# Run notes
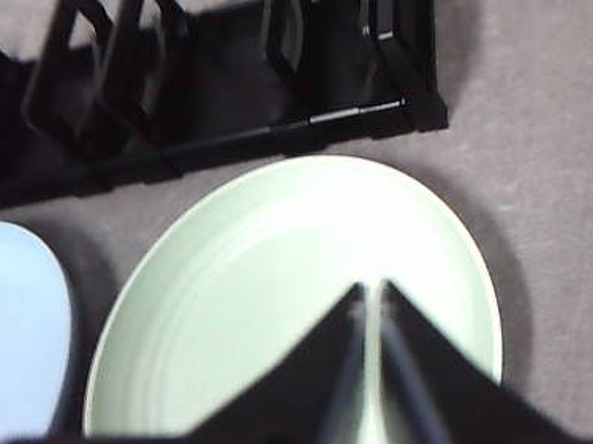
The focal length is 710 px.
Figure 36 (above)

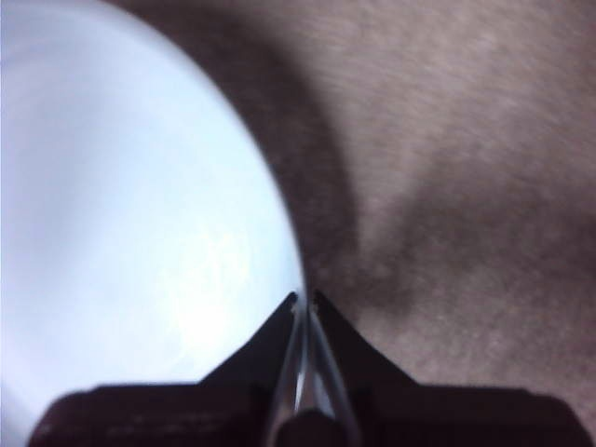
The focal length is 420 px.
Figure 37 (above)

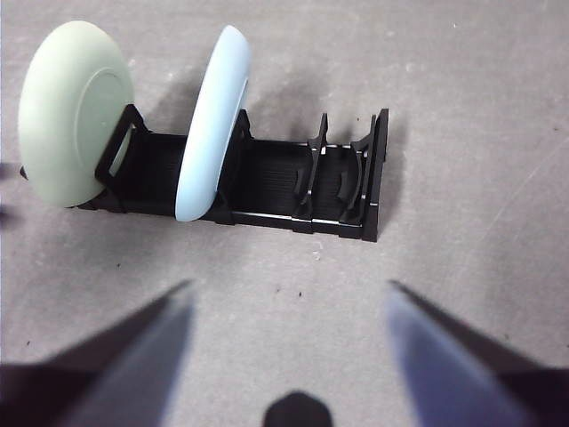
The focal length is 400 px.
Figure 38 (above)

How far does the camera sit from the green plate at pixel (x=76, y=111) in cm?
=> Roughly 38.2 cm from the viewpoint.
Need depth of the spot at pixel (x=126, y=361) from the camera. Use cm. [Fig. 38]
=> Depth: 8.4 cm.
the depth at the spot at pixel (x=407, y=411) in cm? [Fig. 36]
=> About 9.6 cm.
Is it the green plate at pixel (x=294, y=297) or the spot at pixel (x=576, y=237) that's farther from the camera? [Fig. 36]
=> The green plate at pixel (x=294, y=297) is further away.
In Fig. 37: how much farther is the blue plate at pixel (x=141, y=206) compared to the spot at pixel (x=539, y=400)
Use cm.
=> Around 10.6 cm deeper.
